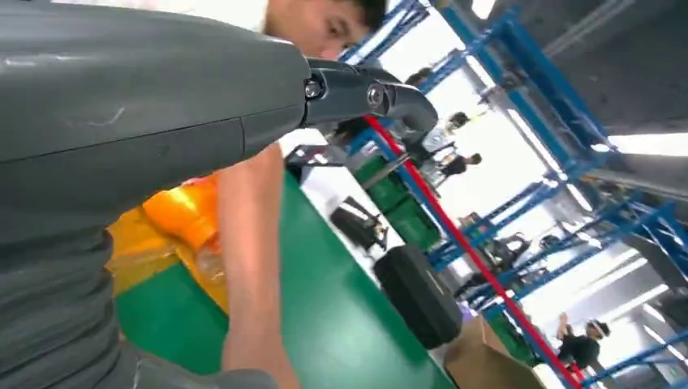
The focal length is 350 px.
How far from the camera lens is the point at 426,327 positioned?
0.835m

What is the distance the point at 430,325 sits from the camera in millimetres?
832

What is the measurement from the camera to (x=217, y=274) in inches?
17.12

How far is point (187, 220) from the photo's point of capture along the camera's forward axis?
1.355 feet

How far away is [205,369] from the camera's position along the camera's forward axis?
352mm
